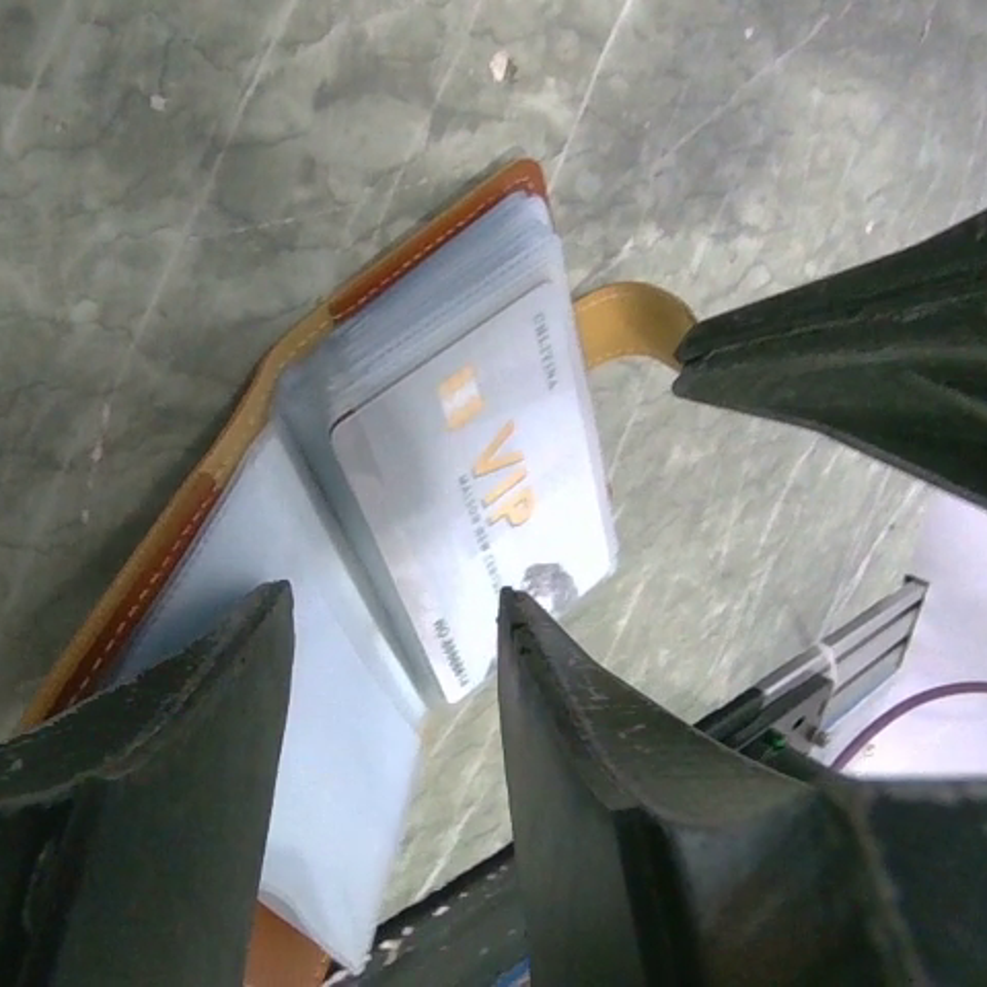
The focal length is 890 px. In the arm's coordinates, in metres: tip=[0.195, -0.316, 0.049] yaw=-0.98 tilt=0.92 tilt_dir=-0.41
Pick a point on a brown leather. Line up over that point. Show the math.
Brown leather: pixel (634, 319)
Where the gripper would land: (312, 560)
Offset right in the image ≈ 0.101 m
Offset up in the image ≈ 0.026 m
Image right, in the arm's axes = (cos(yaw), sin(yaw)) = (cos(-0.98), sin(-0.98)) = (0.557, -0.830)
Image up, in the arm's axes = (-sin(yaw), cos(yaw)) = (0.830, 0.557)
Move = offset right × image right + offset up × image up = 0.101 × (0.557, -0.830) + 0.026 × (0.830, 0.557) = (0.078, -0.069) m
Target = tip + move = (0.195, -0.316) + (0.078, -0.069) = (0.273, -0.385) m
Length of the move = √(0.078² + (-0.069)²) = 0.104 m
Already lined up (within 0.02 m)? 0.104 ≥ 0.02, so no
